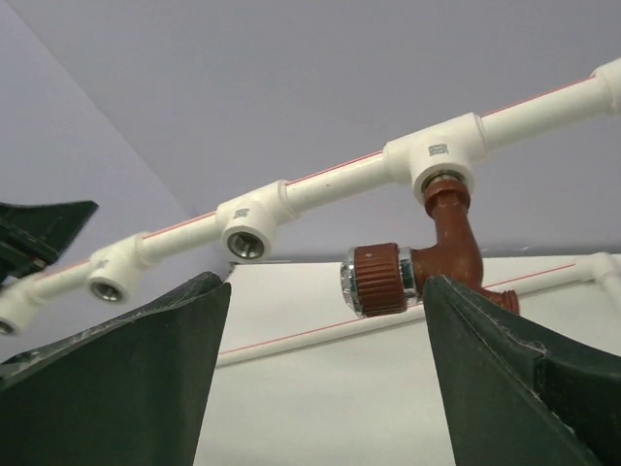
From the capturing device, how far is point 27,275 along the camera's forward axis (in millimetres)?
442

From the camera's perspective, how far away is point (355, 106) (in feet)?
2.007

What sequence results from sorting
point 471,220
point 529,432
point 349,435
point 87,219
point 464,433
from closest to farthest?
point 529,432, point 464,433, point 87,219, point 349,435, point 471,220

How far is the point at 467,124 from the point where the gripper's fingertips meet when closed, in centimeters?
17.3

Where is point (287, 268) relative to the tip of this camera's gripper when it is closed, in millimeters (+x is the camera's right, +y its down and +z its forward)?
(-55, 62, 799)

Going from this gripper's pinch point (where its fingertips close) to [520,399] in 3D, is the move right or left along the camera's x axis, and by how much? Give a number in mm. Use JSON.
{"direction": "right", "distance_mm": 33}

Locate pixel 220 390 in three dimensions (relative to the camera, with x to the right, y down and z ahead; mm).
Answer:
(-159, 282, 755)

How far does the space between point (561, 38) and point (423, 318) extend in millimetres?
426

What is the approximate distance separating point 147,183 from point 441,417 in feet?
2.459

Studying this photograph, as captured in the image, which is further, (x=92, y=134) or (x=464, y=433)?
(x=92, y=134)

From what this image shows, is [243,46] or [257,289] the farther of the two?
[257,289]

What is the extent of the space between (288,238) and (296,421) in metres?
0.395

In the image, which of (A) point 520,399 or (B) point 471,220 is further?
(B) point 471,220

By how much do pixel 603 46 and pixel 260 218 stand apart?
16.43 inches

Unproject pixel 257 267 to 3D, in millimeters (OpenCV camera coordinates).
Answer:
(-124, 82, 1007)

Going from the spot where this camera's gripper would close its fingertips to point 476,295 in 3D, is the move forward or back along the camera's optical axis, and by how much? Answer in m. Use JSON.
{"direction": "back", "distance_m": 0.034}

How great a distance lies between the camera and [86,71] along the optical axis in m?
0.804

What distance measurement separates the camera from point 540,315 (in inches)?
22.38

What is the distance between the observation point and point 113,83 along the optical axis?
0.797 metres

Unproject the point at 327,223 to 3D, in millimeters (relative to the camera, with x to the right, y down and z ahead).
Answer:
(35, -18, 828)

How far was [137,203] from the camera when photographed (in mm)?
918

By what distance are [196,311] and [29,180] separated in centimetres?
79.8

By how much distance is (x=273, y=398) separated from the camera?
0.686m

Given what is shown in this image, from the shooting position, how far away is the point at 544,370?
0.067m

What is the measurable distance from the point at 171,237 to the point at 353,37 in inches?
14.11

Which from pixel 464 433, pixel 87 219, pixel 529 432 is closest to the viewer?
pixel 529 432

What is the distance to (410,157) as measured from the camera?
0.274 m
